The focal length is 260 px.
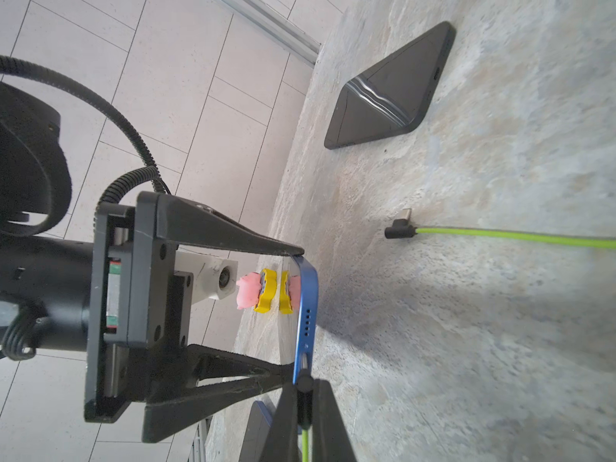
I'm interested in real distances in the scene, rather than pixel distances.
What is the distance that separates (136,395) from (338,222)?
0.622 ft

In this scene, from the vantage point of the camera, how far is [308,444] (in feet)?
0.21

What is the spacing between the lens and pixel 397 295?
0.16 m

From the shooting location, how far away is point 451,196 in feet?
0.48

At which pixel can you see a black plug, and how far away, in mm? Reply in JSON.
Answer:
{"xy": [303, 385], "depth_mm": 85}

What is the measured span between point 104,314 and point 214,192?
1.327 feet

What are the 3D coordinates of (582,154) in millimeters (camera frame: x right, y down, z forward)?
(103, -26, 100)

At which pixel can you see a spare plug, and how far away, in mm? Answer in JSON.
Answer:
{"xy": [398, 231], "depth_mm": 161}

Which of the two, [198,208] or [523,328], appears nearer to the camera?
[523,328]

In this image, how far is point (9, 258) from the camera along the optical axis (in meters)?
0.14

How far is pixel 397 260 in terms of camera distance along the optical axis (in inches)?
6.54

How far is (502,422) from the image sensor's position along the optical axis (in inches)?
3.69

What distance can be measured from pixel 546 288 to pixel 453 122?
4.08 inches

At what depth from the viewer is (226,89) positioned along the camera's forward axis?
52.2 cm

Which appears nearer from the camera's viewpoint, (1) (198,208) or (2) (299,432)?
(2) (299,432)

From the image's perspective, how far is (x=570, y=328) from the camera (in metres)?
0.09

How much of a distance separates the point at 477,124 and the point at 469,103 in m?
0.02

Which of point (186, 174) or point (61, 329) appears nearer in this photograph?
point (61, 329)

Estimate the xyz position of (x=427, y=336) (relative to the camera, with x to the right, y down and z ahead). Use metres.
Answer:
(0.061, 0.051, 0.131)
